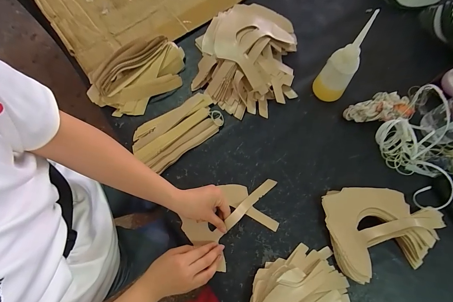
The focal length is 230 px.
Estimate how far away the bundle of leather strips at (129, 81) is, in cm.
50.5
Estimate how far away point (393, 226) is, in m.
0.421
